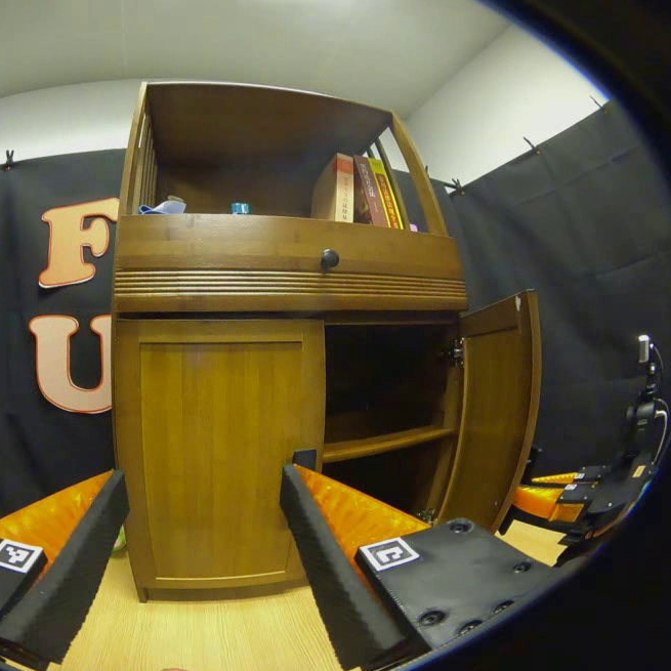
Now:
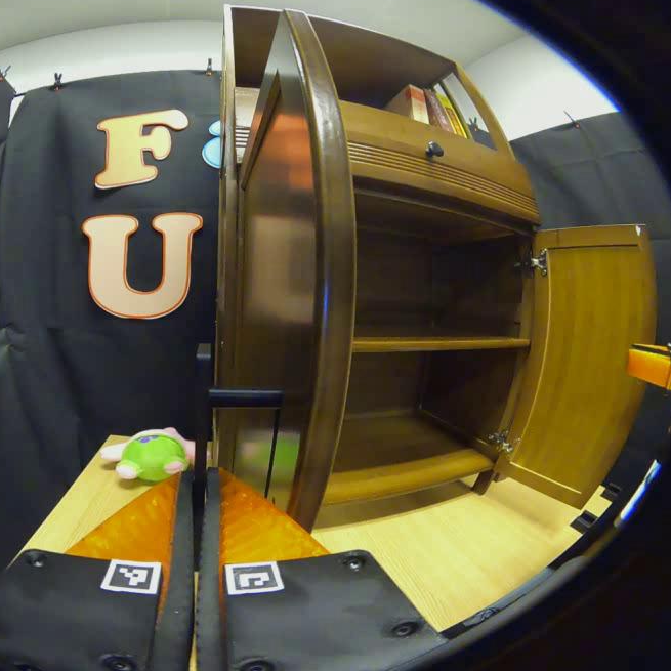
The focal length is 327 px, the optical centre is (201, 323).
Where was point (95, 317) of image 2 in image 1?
[46, 408]
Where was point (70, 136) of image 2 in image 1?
[18, 225]
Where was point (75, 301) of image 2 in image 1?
[28, 392]
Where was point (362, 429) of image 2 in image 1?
hidden
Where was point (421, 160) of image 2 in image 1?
[313, 274]
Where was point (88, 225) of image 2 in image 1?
[34, 324]
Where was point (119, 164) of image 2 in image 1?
[60, 261]
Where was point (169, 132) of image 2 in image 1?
[107, 225]
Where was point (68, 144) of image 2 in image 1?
[16, 234]
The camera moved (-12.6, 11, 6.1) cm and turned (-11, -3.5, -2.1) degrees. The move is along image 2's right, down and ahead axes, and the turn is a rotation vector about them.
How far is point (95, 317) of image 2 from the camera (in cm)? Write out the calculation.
Same point in image 1: (46, 408)
Lens distortion: too large to triangulate
Depth ~ 90.3 cm
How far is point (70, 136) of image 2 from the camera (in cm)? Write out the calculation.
Same point in image 1: (18, 225)
Lens distortion: too large to triangulate
Depth ~ 83.2 cm
